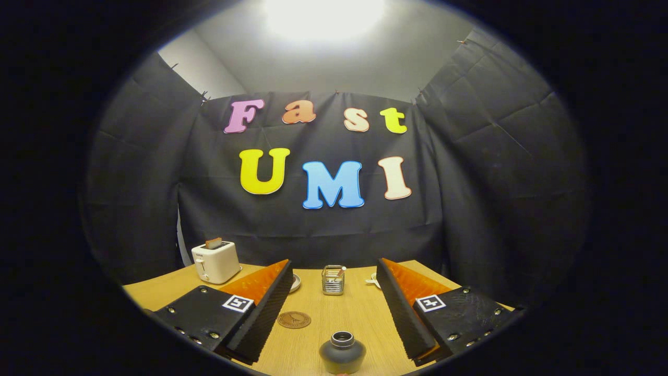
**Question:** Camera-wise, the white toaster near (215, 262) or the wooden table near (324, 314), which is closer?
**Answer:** the wooden table

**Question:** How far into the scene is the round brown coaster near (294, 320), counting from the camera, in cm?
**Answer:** about 31.6 centimetres

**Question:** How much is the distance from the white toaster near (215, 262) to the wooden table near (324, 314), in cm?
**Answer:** about 45.0 centimetres

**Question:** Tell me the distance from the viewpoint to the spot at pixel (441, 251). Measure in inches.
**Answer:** about 30.6 inches

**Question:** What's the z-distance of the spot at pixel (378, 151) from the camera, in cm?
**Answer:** about 94.6 centimetres

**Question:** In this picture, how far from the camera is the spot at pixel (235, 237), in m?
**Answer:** about 0.862 metres

